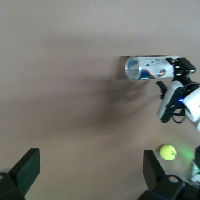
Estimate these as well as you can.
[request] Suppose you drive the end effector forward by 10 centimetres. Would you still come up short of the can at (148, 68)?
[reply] Yep.
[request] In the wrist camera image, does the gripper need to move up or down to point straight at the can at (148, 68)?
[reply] Up.
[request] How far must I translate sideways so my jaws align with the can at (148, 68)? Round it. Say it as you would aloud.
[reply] Fourteen centimetres to the right.
